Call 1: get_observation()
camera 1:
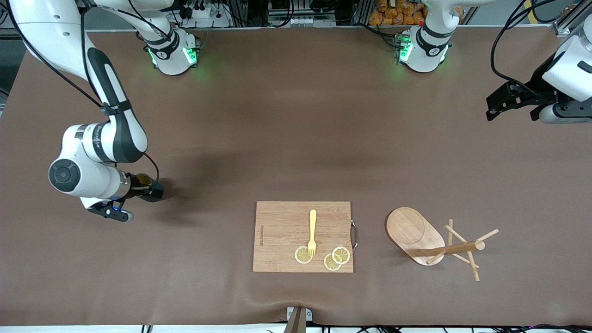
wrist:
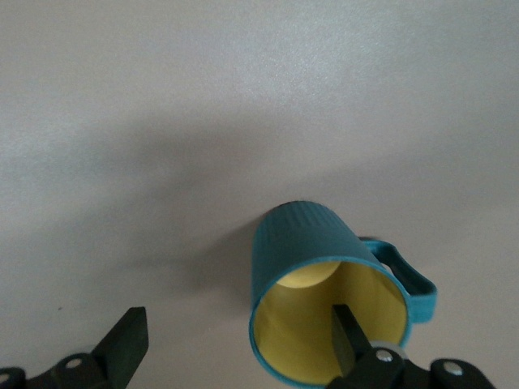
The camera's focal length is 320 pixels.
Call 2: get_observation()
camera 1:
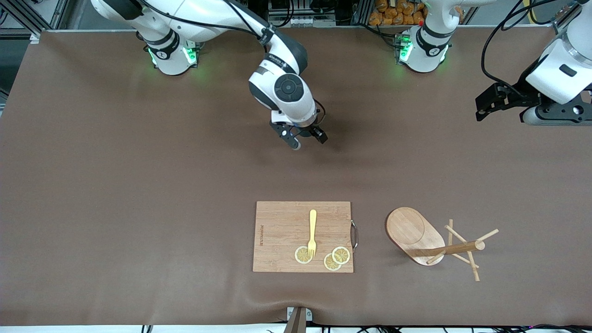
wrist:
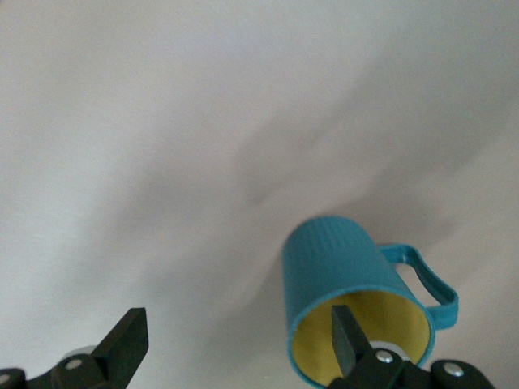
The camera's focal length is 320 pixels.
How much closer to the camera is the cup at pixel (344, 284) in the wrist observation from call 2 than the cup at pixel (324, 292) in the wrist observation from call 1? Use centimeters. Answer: 6.8
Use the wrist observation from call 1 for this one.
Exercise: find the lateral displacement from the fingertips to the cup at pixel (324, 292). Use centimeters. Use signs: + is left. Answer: -6.0
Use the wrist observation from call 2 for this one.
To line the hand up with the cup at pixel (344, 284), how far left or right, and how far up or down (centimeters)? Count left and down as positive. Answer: [-5.6, -1.1]
